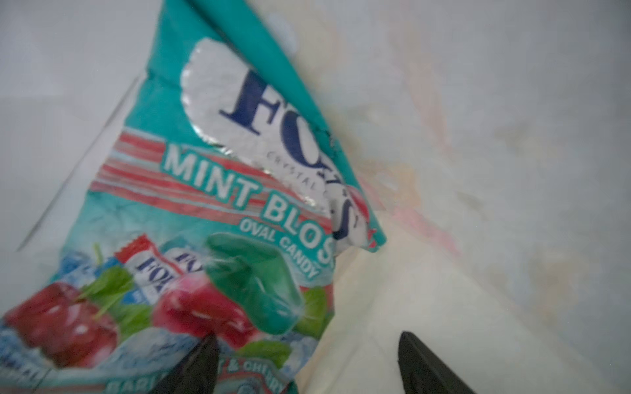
Does the ray from the fingers go within 45 millimetres of the teal mint candy packet? Answer: No.
What's the z-distance of the teal mint candy packet from the camera in millimeters? Answer: 74 millimetres.
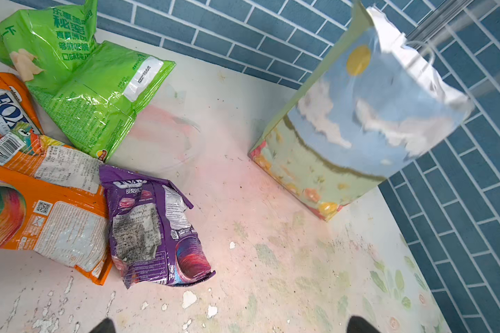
What's the z-distance of the purple packet near [154, 242] from the camera in millimeters? Answer: 260 millimetres.
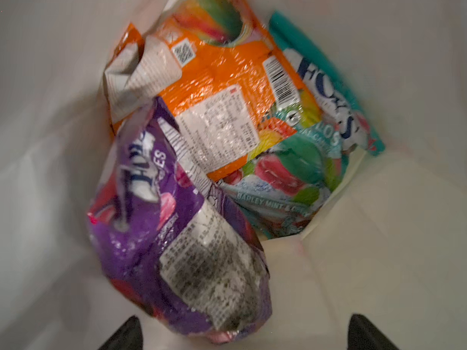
What's the z-distance of the purple foil packet from the camera in millimeters? Answer: 113 millimetres.
